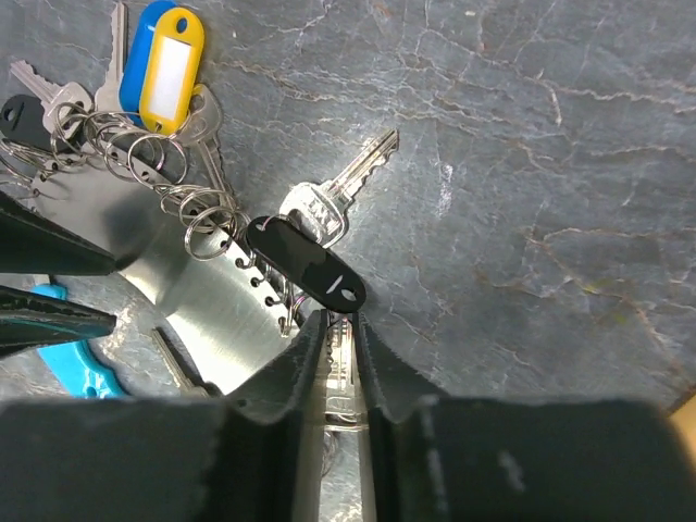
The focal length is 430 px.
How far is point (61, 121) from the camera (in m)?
0.193
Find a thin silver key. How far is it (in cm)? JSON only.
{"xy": [107, 102], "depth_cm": 18.4}
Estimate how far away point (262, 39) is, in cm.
15.8
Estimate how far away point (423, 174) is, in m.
0.145
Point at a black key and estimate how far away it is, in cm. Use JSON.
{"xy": [310, 266], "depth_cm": 15.4}
